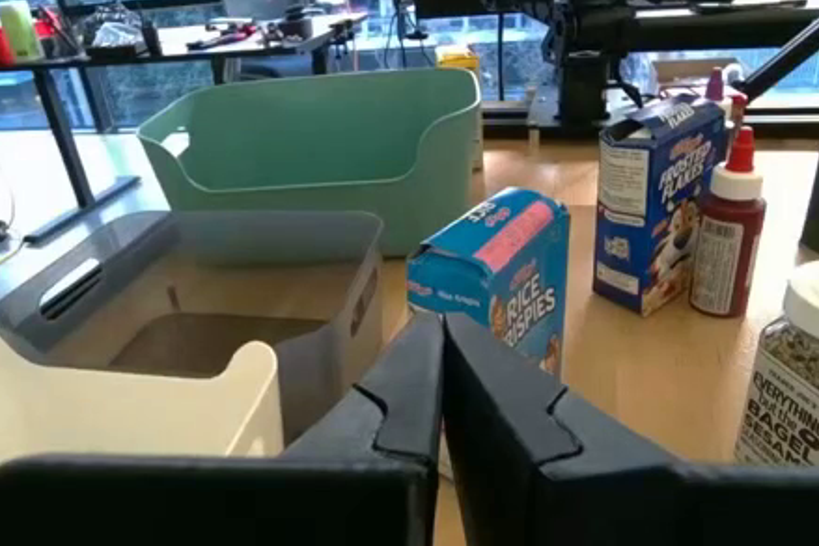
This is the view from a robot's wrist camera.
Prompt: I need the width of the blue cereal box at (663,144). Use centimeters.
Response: 6.4cm

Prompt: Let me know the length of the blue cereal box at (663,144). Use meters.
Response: 0.133m

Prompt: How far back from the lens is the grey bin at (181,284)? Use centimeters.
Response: 45.2cm

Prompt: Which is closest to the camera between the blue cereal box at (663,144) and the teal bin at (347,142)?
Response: The blue cereal box

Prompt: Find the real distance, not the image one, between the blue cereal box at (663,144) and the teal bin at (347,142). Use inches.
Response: 13.0in

